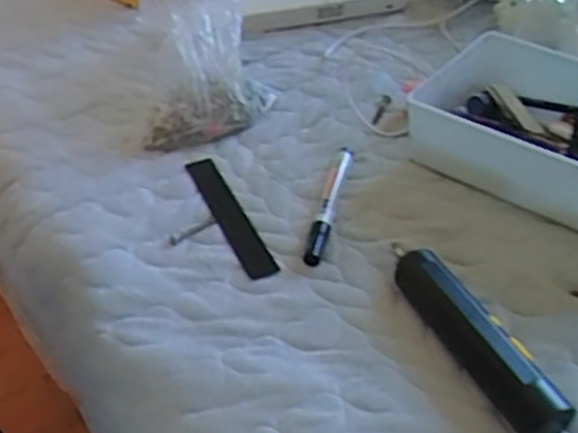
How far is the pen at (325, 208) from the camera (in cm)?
53.5
